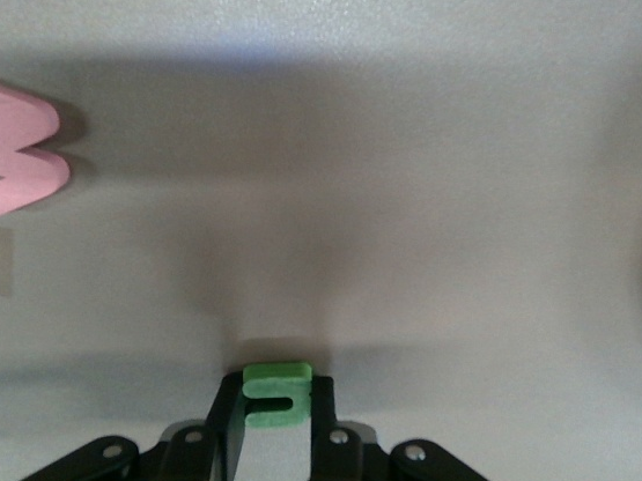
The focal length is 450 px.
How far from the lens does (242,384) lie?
5.90 inches

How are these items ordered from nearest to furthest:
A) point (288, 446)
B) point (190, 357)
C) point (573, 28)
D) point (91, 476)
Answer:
point (91, 476) → point (573, 28) → point (190, 357) → point (288, 446)

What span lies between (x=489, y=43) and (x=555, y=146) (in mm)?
38

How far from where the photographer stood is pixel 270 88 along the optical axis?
0.120 metres

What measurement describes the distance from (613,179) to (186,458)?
0.148 m

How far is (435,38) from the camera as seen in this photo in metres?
0.120

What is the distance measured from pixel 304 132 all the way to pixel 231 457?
98 millimetres

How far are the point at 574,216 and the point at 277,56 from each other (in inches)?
4.15

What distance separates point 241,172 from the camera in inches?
5.06

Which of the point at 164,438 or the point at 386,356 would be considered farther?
the point at 386,356

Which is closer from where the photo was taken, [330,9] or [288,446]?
[330,9]

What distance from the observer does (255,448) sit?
17.0 cm

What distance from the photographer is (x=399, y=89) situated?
4.89 inches

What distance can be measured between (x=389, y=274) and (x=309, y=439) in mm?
75

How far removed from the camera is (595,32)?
0.124 m

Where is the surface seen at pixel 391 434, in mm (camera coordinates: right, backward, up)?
(27, -174, -75)

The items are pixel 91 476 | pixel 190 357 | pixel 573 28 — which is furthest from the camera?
pixel 190 357

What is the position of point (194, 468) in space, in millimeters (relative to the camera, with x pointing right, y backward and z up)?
(-30, -104, -54)

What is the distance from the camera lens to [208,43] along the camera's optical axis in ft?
0.375

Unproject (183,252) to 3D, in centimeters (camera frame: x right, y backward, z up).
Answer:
(-4.2, -13.6, -0.4)

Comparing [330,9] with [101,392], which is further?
[101,392]

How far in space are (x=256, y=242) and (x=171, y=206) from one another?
2.7 cm

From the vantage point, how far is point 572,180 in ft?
0.460
